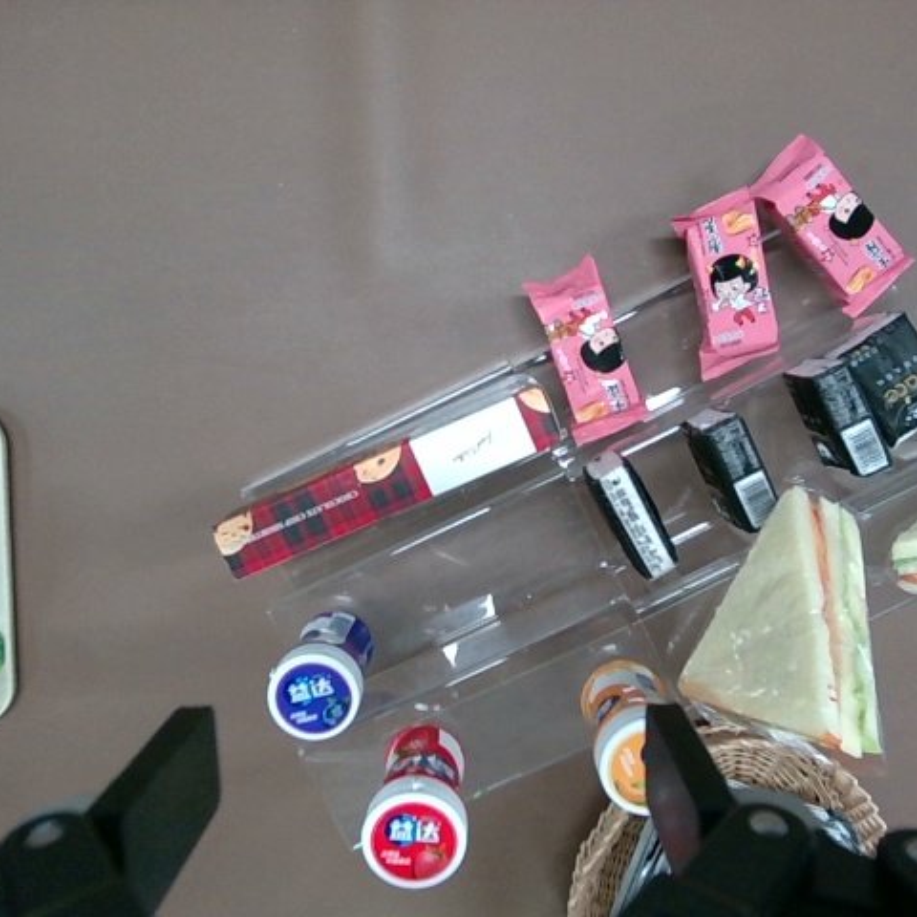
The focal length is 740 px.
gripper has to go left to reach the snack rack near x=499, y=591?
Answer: Nope
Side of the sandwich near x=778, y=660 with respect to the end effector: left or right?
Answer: right
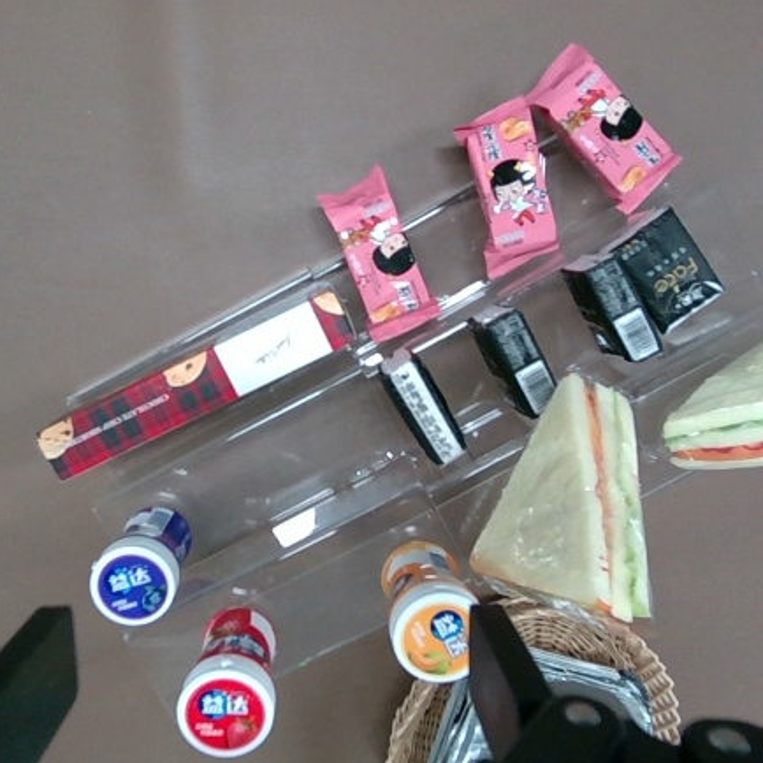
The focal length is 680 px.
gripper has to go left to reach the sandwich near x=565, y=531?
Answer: Nope
